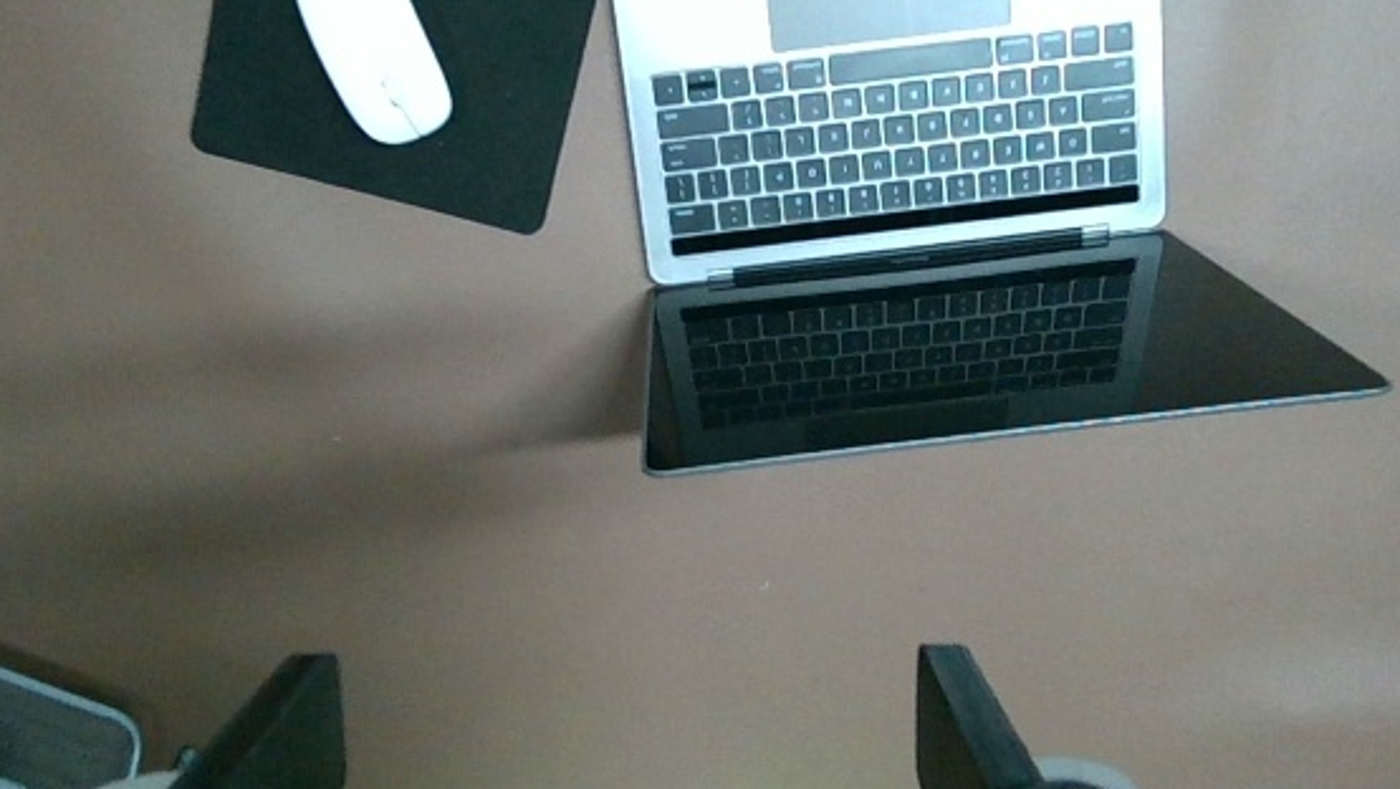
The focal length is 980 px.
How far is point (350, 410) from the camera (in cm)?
59.0
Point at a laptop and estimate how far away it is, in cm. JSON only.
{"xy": [893, 74], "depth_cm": 55.0}
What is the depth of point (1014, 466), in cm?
60.4
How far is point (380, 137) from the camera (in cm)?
54.5
